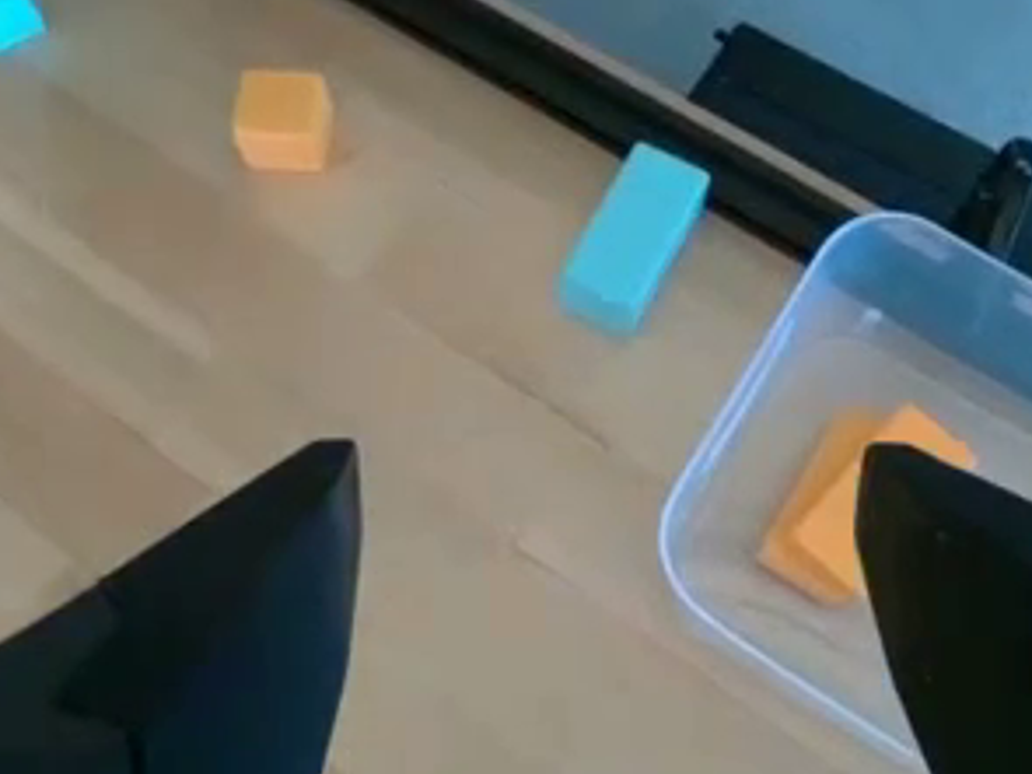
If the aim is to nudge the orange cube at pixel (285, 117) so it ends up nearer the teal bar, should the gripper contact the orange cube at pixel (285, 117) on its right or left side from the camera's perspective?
left
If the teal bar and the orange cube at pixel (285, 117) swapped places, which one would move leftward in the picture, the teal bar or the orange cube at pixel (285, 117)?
the teal bar
